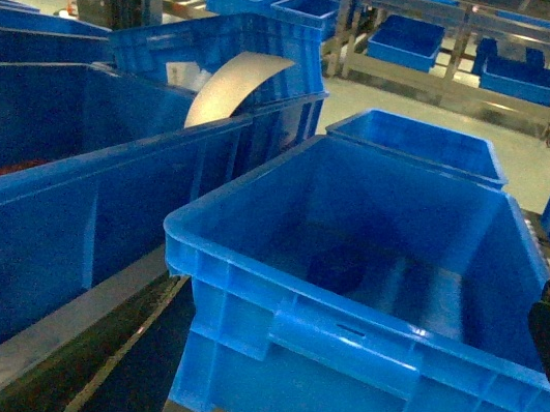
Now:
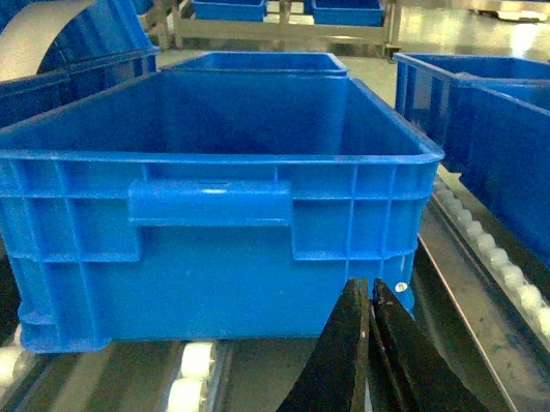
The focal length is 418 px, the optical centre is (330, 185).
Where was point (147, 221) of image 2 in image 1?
[282, 341]
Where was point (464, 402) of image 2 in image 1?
on the gripper
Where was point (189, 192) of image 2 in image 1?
[327, 333]
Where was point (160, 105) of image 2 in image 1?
[316, 164]
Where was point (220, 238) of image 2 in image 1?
[337, 373]
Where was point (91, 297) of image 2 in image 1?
[213, 372]
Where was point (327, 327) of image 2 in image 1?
on the gripper
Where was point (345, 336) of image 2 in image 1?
on the gripper
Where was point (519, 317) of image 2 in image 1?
out of view
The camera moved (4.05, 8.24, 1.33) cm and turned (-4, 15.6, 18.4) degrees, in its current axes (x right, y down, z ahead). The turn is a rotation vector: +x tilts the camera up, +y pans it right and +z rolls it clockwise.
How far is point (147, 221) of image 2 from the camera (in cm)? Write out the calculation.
In image 1: (282, 341)
Lens distortion: small
Without the rotation = (282, 341) rotated by (4, -15.6, -18.4) degrees = (215, 342)
Shift in y = 342 - 221 = 121 px
Pixels from centre = 342 - 185 = 157 px
Depth = (focal length * move down - pixels from centre * move ahead) / shift = (418 * 8.24 - 157 * 1.33) / 121 = (3444.32 - 208.81) / 121 = 3235.51 / 121 = 26.7 cm
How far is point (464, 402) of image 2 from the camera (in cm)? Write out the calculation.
In image 1: it moves with the camera, so can't triangulate
Depth: about 6.2 cm
